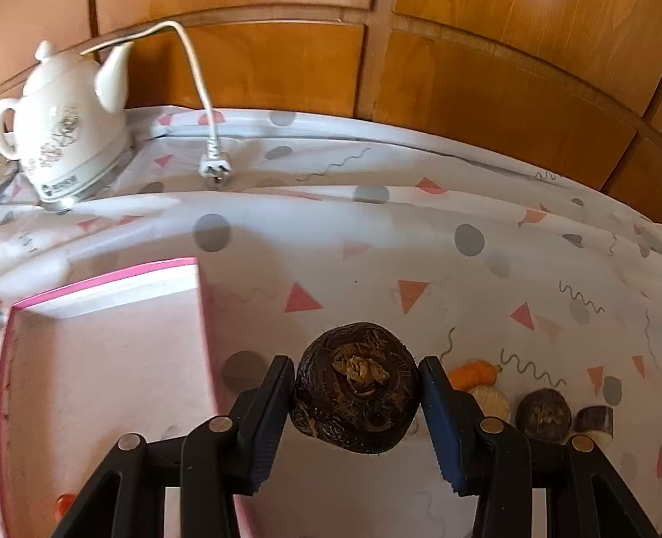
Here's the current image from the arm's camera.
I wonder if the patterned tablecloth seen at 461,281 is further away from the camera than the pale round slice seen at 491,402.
Yep.
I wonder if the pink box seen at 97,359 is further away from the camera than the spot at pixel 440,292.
Nope.
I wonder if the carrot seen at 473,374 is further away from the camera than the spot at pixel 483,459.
Yep.
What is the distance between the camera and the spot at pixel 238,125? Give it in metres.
0.342 metres or so.
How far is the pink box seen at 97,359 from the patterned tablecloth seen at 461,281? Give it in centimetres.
Best guess: 29.0 centimetres.
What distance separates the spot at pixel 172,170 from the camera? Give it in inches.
12.2 inches from the camera.
